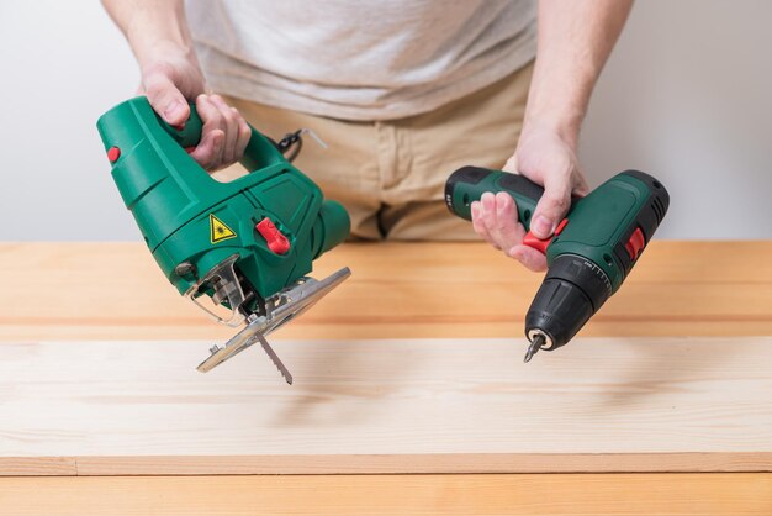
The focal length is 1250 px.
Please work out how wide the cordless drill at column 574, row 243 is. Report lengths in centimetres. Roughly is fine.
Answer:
About 17 centimetres.
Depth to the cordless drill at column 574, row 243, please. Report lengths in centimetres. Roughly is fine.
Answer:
Roughly 105 centimetres from the viewpoint.
